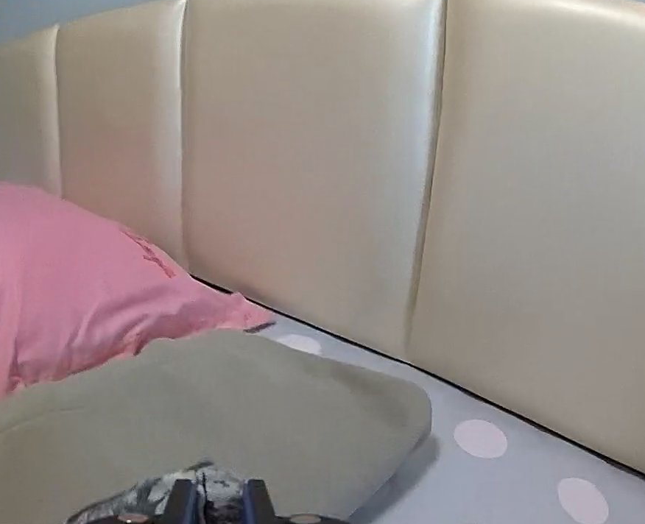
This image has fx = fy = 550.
please estimate depth for the surface at x=143, y=368
0.519 m
Compute the depth of the surface at x=596, y=480 in camera coordinates.
0.551 m
How far back from the lens is the surface at x=261, y=450?
0.453 m
Which one is more in the foreground, the surface at x=25, y=180 or the surface at x=500, y=344?
the surface at x=500, y=344
How far is the surface at x=29, y=402 from me, looking through this camera?
0.443 m
How far away from the viewer does the surface at x=333, y=130 sit?
0.739 m
Checking: how far is the surface at x=333, y=130 from the surface at x=596, y=480?
0.553 m
